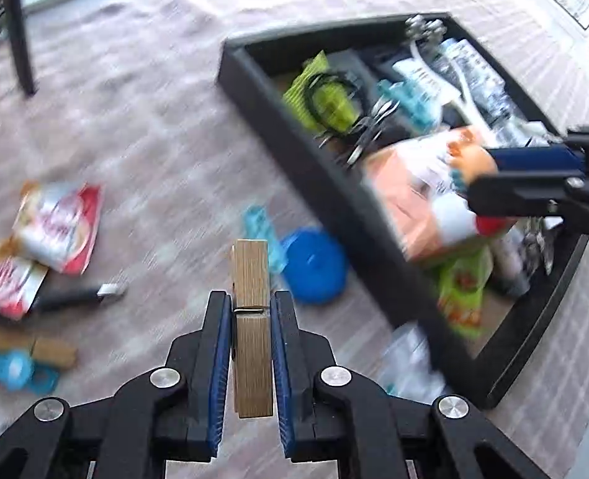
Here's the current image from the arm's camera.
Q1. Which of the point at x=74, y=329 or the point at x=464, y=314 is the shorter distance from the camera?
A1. The point at x=74, y=329.

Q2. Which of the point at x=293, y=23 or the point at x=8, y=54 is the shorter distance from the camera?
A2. The point at x=8, y=54.

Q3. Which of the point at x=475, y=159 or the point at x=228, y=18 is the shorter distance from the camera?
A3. The point at x=475, y=159.

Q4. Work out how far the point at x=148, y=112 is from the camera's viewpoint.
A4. 26.3 cm.

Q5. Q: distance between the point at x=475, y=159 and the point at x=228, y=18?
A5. 30.5 cm.

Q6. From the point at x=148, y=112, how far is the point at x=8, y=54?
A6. 16.2 cm.

